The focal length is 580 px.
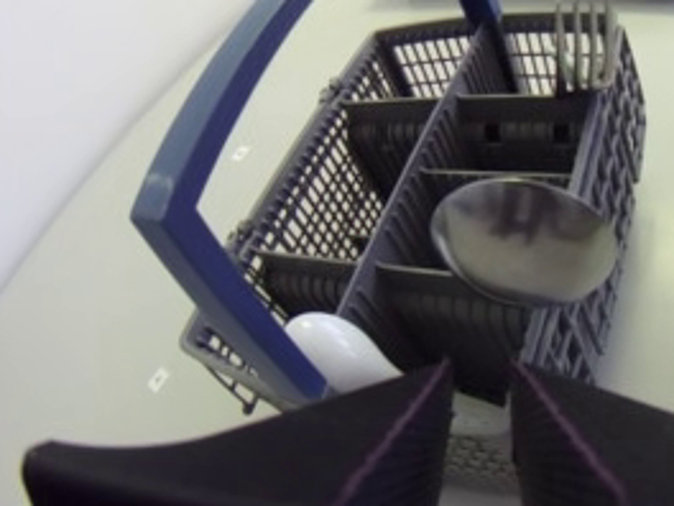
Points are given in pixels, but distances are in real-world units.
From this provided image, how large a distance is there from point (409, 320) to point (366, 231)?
0.110m

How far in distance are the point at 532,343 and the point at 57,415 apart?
435 mm

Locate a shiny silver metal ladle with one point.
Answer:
[516,241]

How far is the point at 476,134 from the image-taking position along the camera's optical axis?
271 mm

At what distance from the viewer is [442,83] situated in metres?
0.327

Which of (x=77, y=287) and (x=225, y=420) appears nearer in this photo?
(x=225, y=420)

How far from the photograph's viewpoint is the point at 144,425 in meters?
0.399

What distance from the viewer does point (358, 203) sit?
0.321 m

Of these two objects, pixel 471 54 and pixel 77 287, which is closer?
pixel 471 54

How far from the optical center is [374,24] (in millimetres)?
596

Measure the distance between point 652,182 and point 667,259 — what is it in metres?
0.059

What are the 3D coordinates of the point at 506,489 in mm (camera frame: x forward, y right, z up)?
(252, 76, -114)

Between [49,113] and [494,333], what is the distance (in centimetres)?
65.6

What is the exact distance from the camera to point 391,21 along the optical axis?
583 mm

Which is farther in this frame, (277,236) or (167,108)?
(167,108)

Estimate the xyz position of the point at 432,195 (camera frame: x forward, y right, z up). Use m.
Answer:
(0.249, 0.042, 0.025)

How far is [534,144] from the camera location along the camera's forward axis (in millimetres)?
257

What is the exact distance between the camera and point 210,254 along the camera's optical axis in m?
0.150
